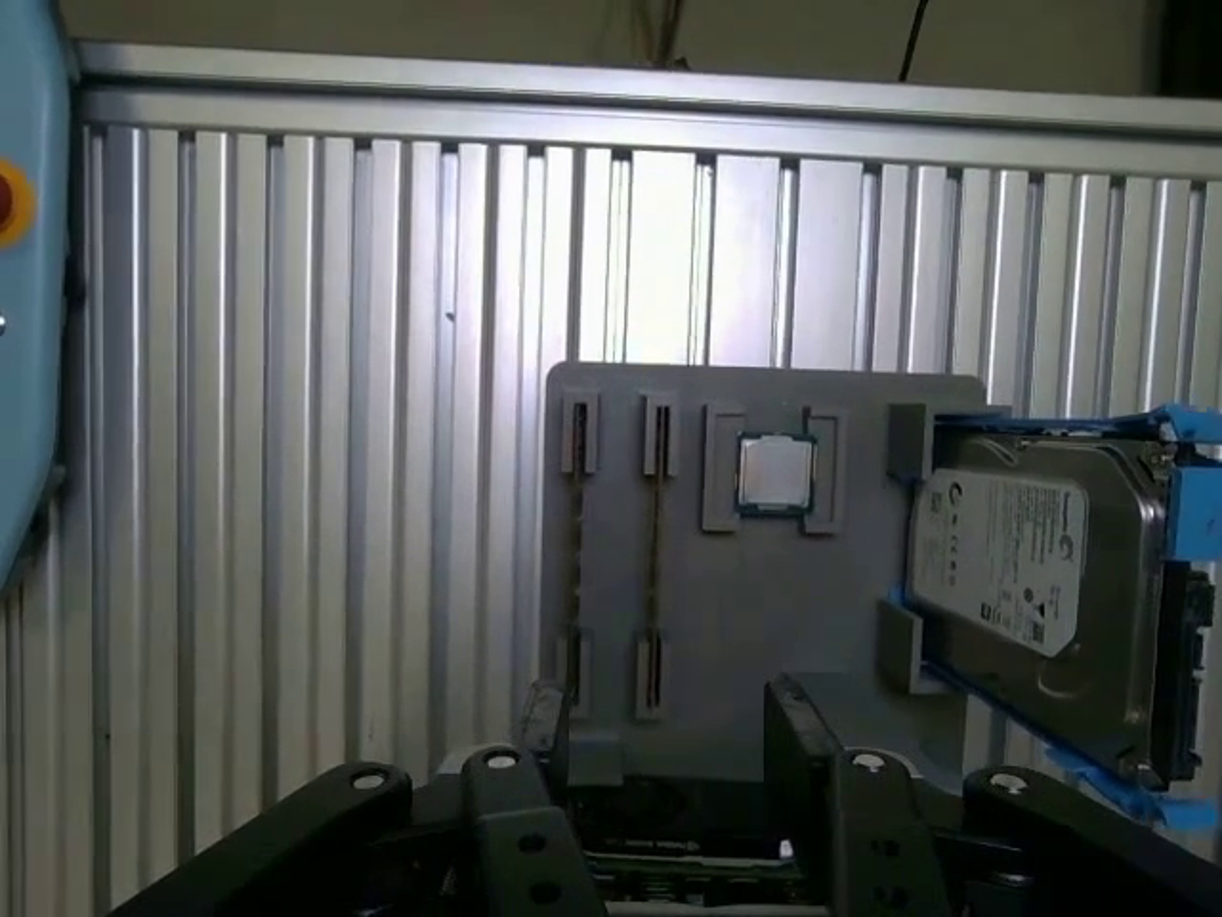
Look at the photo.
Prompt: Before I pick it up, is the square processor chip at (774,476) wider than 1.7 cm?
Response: yep

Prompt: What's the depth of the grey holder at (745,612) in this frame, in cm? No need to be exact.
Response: 36

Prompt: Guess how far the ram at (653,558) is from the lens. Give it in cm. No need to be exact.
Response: 35

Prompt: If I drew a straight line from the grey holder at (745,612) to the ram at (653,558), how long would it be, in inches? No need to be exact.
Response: 2

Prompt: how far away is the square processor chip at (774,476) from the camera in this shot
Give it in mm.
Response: 340

